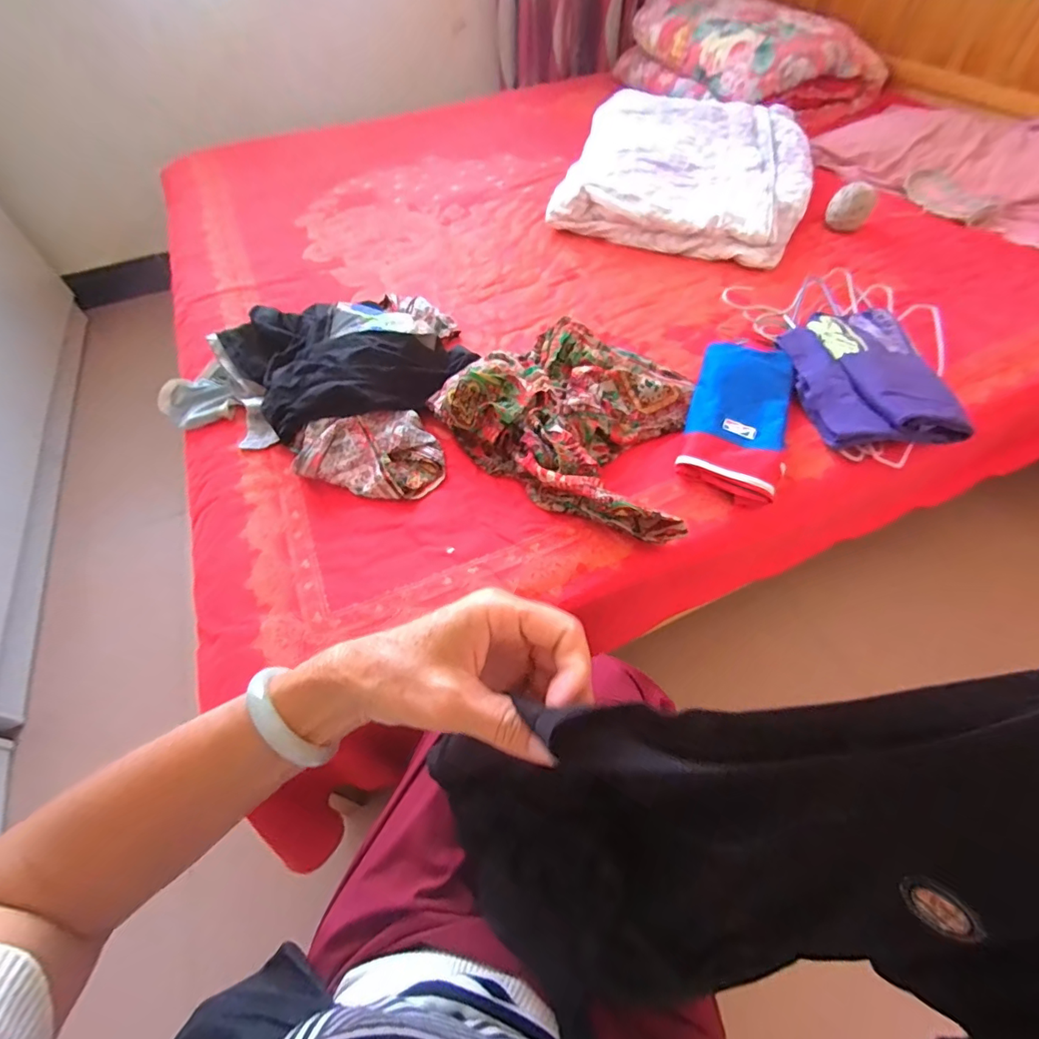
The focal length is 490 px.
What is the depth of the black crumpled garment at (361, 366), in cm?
75.0
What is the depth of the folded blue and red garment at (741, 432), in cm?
70.5
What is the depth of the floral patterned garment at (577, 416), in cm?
68.5
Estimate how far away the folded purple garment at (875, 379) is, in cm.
74.1
